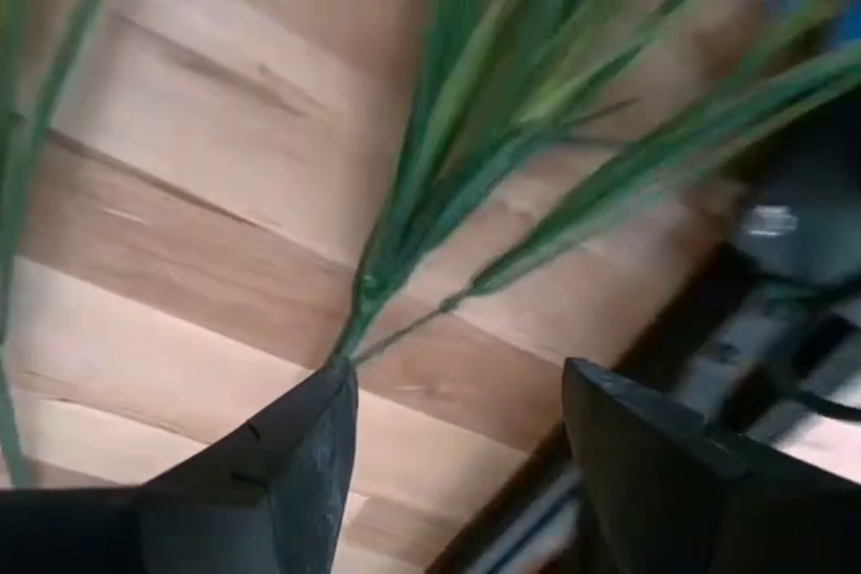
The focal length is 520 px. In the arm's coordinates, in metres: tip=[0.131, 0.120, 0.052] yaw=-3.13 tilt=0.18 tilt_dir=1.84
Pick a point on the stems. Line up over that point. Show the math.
Stems: at (426, 192)
Spot straight below the gripper: (445, 245)
Error right in the image ≈ -0.006 m
Error up in the image ≈ 0.019 m
Image right, in the arm's axes = (cos(yaw), sin(yaw)) = (cos(-3.13), sin(-3.13)) = (-1.000, -0.012)
Image up, in the arm's axes = (-sin(yaw), cos(yaw)) = (0.012, -1.000)
Move = error right × image right + error up × image up = -0.006 × (-1.000, -0.012) + 0.019 × (0.012, -1.000) = (0.006, -0.019) m
Goal = tip + move = (0.131, 0.120) + (0.006, -0.019) = (0.137, 0.101) m
Length of the move = √(0.006² + (-0.019)²) = 0.01992 m
Already lined up (within 0.02 m)? 0.01992 < 0.02, so yes
